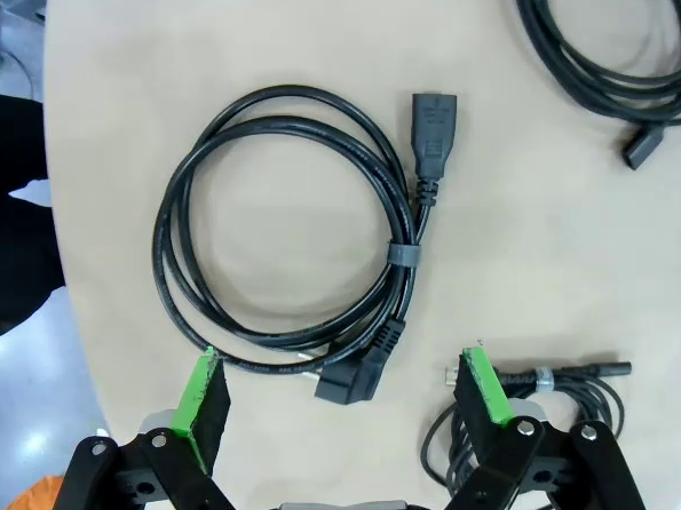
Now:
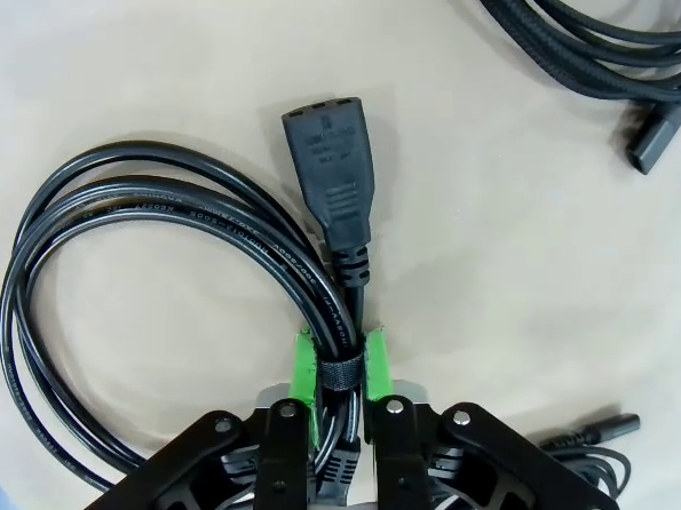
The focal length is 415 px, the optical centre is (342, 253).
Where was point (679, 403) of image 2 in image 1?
[667, 373]
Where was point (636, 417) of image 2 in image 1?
[629, 364]
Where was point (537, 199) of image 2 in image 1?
[560, 174]
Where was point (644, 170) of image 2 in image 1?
[634, 167]
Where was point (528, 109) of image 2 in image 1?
[559, 118]
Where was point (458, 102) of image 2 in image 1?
[517, 108]
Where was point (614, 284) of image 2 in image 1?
[611, 246]
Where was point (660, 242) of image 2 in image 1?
[648, 224]
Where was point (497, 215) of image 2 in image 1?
[534, 180]
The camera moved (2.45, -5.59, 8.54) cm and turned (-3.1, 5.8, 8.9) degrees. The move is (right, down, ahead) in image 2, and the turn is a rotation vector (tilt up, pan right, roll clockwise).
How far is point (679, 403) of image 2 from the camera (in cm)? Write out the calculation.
Match in image 1: (667, 373)
Lens distortion: too large to triangulate
Depth ≈ 19.6 cm
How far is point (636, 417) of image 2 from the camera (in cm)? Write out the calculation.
Match in image 1: (629, 364)
Lens distortion: too large to triangulate
Depth ≈ 17.4 cm
